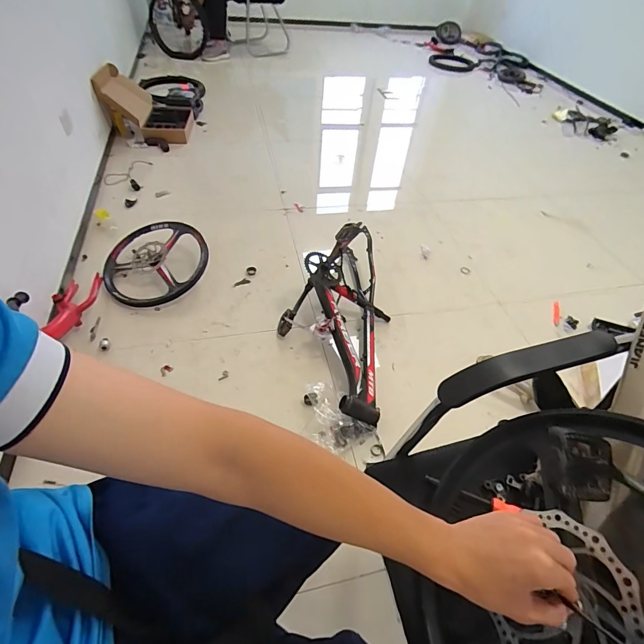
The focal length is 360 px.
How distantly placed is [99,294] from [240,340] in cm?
54.4

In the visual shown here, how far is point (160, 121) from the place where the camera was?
2.10 metres

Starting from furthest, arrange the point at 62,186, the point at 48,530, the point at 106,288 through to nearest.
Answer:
the point at 62,186 > the point at 106,288 > the point at 48,530

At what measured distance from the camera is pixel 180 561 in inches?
16.39

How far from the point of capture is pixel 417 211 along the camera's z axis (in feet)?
6.28

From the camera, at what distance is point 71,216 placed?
5.322 feet

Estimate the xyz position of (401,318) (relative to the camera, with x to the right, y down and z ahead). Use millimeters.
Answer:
(324, -16, 1485)

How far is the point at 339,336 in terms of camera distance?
123.5 centimetres

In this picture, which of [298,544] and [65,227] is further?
[65,227]

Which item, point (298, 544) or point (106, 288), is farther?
point (106, 288)

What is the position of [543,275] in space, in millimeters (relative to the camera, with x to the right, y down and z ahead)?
(992, -206, 1621)

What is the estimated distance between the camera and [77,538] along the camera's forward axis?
0.40 m

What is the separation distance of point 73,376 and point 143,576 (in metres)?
0.30

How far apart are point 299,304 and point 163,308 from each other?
20.60 inches

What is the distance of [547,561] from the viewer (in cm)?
30.7

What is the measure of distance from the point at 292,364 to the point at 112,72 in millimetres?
2037

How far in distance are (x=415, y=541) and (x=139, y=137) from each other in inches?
97.82

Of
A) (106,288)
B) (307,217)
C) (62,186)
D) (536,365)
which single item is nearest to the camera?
(536,365)

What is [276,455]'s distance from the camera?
0.28 metres

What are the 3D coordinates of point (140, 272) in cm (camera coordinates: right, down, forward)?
(-72.9, -20.0, 145.3)

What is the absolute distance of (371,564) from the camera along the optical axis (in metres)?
0.90

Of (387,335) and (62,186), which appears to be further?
(62,186)

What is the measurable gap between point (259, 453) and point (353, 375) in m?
0.90
